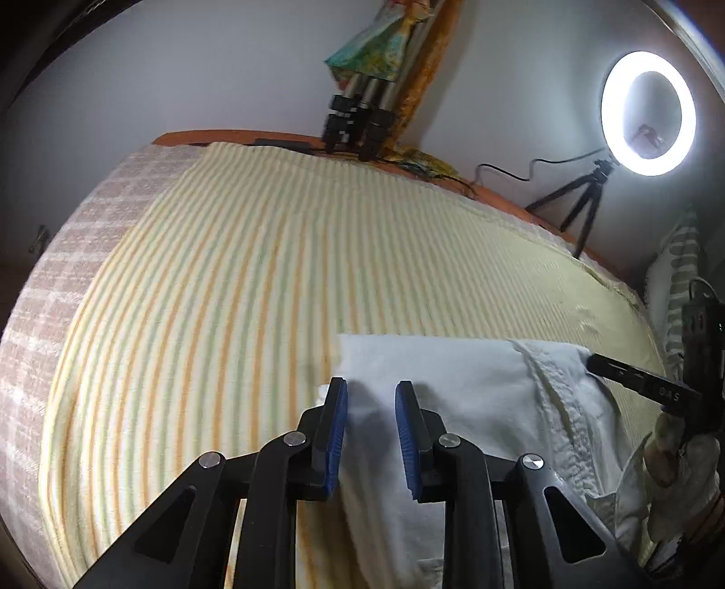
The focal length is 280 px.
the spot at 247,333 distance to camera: 14 centimetres.
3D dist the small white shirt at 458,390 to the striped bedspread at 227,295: 14 centimetres.
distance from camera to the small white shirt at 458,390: 14 centimetres.
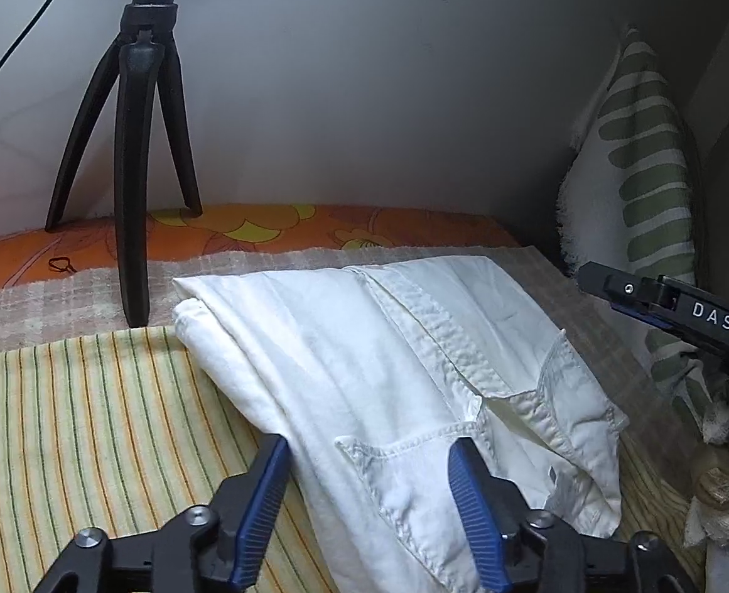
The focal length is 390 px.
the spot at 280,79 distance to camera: 26 centimetres.
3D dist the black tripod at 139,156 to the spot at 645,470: 42 centimetres.
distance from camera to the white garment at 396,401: 15 centimetres.
